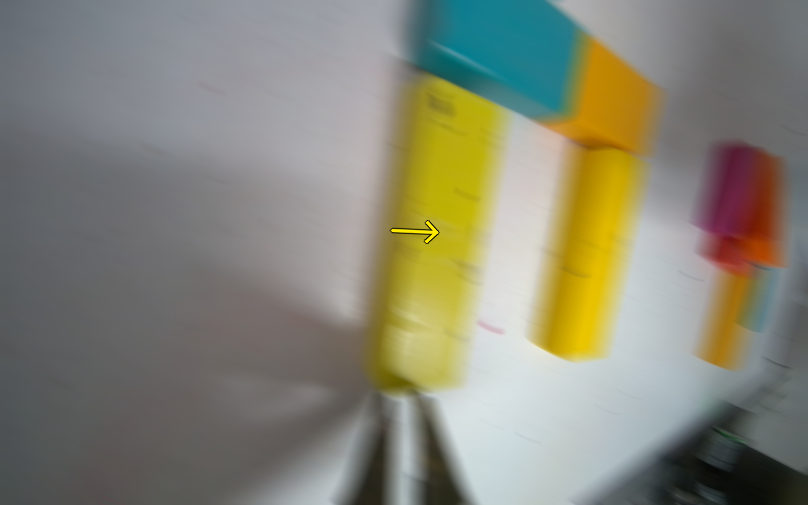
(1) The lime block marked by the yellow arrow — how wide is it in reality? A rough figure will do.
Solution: 30 millimeters.
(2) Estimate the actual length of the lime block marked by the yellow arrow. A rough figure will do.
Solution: 87 millimeters.
